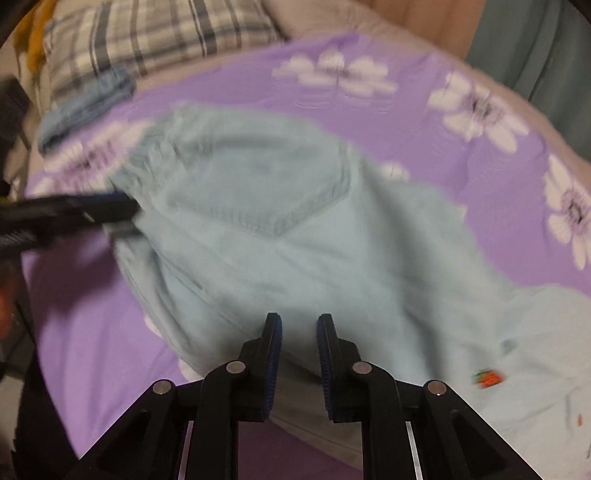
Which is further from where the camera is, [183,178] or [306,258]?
[183,178]

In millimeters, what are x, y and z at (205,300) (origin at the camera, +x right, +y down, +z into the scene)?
(-49, 32, 127)

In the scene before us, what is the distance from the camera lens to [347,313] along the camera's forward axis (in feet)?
0.41

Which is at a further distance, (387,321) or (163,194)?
(163,194)

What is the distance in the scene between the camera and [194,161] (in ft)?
0.54

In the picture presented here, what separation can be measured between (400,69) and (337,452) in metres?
0.66

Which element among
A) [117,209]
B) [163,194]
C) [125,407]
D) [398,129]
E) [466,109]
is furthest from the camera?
[466,109]

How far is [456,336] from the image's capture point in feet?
0.38

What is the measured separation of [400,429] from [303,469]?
0.08 m

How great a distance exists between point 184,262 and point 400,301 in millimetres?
126

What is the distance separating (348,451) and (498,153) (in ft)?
1.56

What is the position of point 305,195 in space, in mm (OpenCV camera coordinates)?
(6, -27, 147)

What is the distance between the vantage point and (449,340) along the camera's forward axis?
0.375 ft

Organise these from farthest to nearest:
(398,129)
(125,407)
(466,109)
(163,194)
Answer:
(466,109)
(398,129)
(163,194)
(125,407)

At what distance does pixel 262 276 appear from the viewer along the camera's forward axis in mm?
131

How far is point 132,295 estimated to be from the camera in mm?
129

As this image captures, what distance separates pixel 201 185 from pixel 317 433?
16.3 cm

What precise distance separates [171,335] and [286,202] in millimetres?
102

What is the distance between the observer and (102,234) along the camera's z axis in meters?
0.15

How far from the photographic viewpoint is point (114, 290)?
0.13m

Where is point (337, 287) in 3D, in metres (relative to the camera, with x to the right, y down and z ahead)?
(0.023, 0.025, 0.130)

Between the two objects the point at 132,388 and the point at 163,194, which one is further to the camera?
the point at 163,194

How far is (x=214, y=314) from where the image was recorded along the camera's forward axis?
0.12 m
